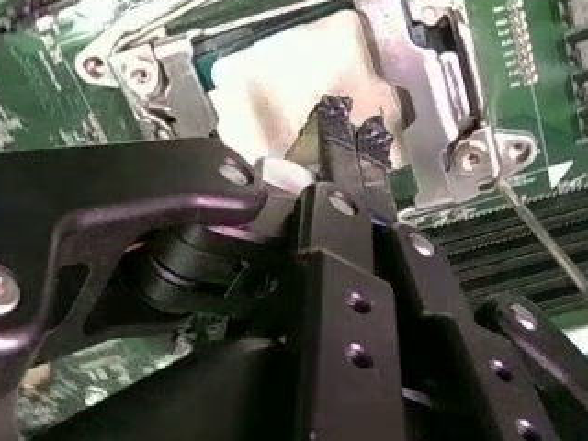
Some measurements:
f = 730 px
(1) Report the depth value at the cpu cover at pixel x=429, y=43.
[A] 6.7 inches
[B] 4.5 inches
[C] 15.2 inches
[D] 10.1 inches
Solution: A
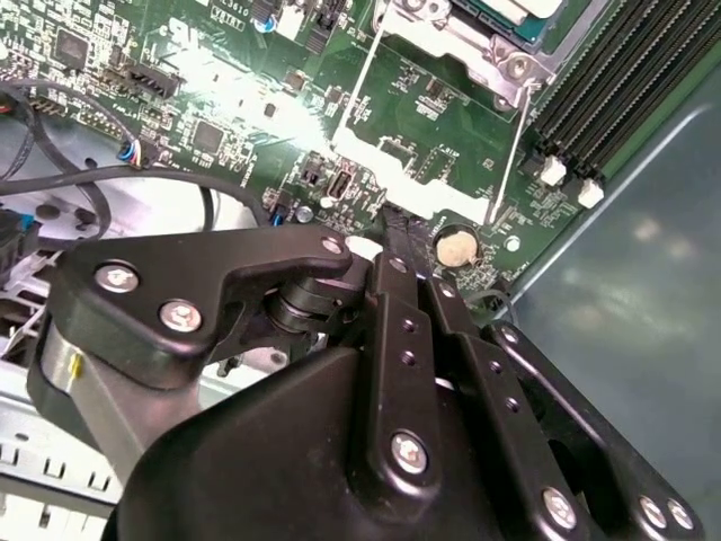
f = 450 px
(2) Report the depth value at the coin battery at pixel x=453, y=247.
[A] 18.3 inches
[B] 8.4 inches
Solution: B
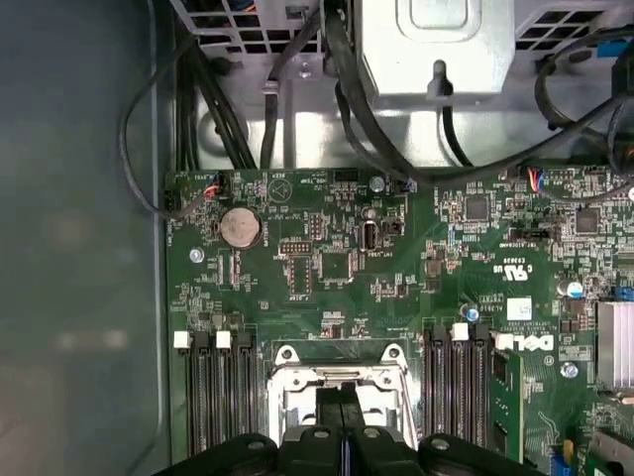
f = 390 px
(3) Report the depth value at the green motherboard at pixel x=327, y=258.
[A] 17.1 inches
[B] 8.1 inches
[C] 36.1 inches
[D] 76.4 inches
Solution: B
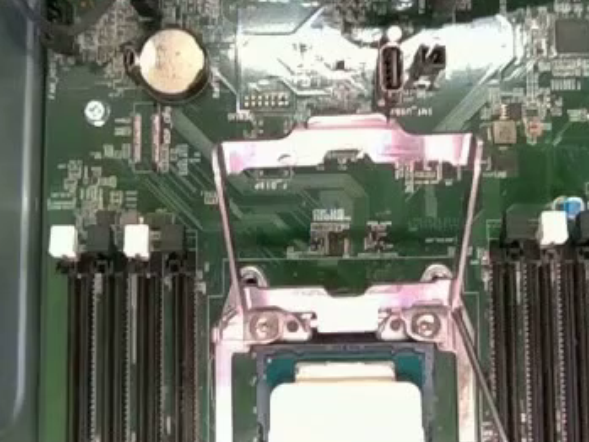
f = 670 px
(4) Report the depth value at the cpu cover at pixel x=345, y=145.
[A] 4.1 inches
[B] 7.8 inches
Solution: B
